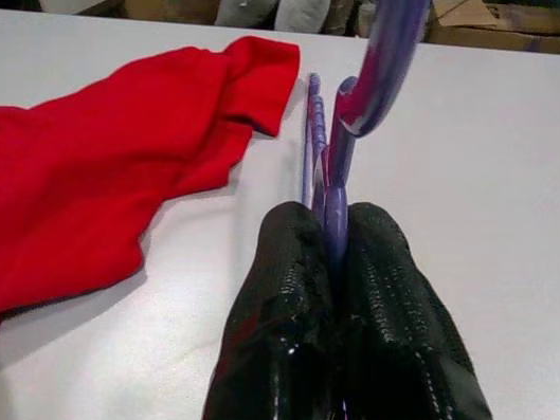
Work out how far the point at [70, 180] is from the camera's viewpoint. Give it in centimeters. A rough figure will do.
Roughly 23 cm

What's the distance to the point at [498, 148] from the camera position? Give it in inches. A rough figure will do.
Roughly 13 in

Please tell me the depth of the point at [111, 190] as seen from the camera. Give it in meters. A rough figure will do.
Roughly 0.25 m

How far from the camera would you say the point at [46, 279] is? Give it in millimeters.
Roughly 200 mm

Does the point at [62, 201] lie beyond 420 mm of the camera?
No

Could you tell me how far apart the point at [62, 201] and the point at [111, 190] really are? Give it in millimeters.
Roughly 26 mm

